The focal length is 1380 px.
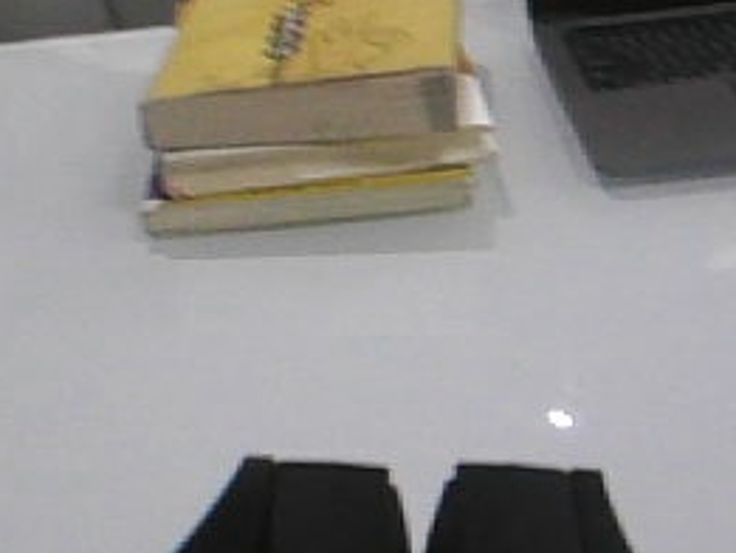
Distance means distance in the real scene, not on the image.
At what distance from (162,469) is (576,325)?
17.2 cm

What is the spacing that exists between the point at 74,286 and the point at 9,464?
128 mm

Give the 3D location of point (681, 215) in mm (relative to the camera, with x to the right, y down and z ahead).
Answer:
(141, -27, 618)

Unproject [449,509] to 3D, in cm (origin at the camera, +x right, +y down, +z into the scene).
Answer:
(0.6, 1.8, 10.8)

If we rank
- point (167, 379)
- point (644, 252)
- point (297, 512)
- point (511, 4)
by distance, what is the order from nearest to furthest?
point (297, 512), point (167, 379), point (644, 252), point (511, 4)

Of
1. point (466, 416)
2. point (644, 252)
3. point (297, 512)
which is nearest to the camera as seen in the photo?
point (297, 512)

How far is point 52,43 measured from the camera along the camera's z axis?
0.908 m

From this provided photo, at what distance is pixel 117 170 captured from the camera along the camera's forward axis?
2.379ft

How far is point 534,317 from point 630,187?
4.72 inches

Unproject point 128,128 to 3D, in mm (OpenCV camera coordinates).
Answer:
(-133, -83, 776)

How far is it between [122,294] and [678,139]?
0.274 m

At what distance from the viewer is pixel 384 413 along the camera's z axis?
513 mm

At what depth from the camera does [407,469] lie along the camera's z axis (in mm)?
482

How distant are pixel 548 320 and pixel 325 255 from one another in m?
0.117

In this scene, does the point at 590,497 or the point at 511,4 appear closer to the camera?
the point at 590,497

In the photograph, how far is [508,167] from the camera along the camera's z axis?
0.679 m

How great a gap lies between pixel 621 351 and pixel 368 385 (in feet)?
0.324

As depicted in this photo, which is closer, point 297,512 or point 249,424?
point 297,512

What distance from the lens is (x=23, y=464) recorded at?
0.510 m

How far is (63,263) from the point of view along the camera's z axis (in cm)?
64.2

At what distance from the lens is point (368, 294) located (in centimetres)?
58.9

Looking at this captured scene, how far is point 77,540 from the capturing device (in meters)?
0.468

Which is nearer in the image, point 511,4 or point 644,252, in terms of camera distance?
point 644,252
